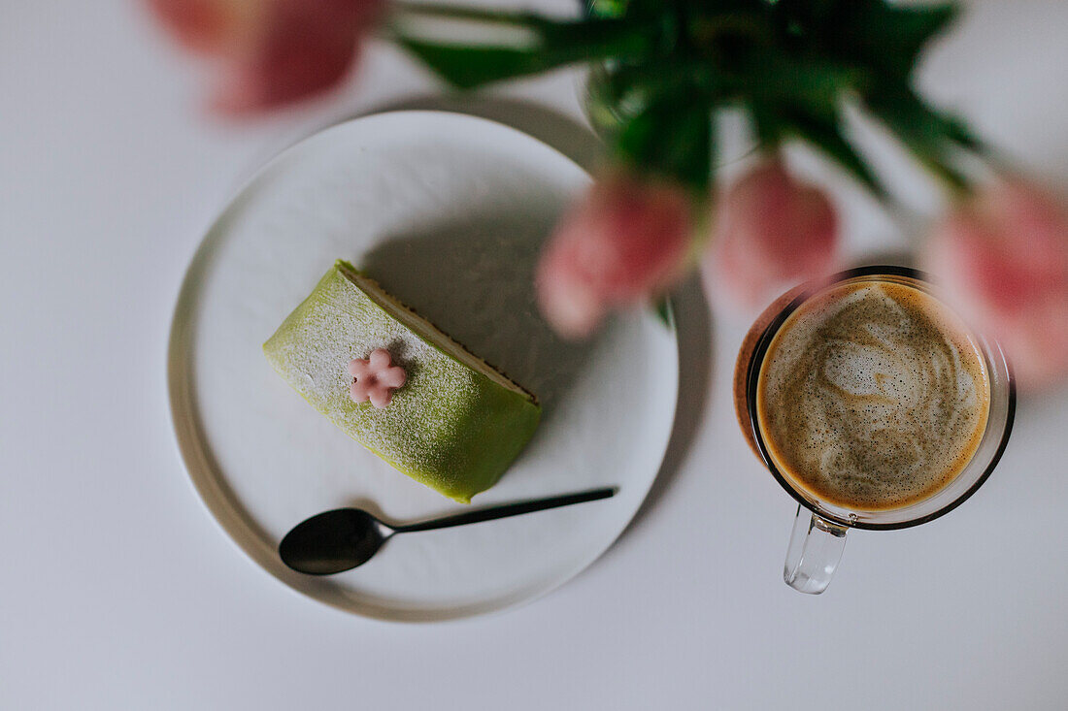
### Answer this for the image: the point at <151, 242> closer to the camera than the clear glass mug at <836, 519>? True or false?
False

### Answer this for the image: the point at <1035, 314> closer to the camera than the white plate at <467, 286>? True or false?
True

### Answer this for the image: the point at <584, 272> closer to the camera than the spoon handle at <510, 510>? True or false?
True

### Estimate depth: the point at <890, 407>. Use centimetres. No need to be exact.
33 centimetres

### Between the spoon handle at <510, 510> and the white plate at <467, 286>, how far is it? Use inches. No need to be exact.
4 inches

